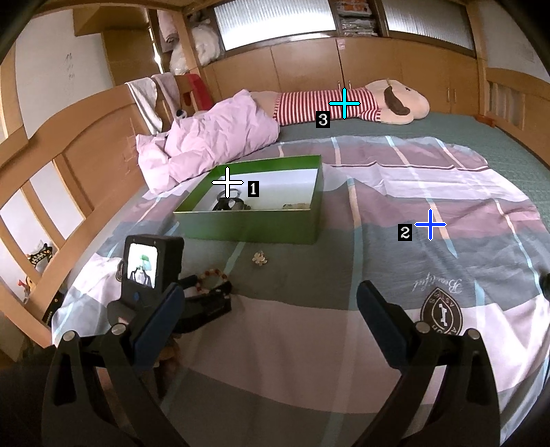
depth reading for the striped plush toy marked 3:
86.3 centimetres
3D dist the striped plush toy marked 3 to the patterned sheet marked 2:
80.9 centimetres
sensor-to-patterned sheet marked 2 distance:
30.6 centimetres
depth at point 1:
55.3 centimetres
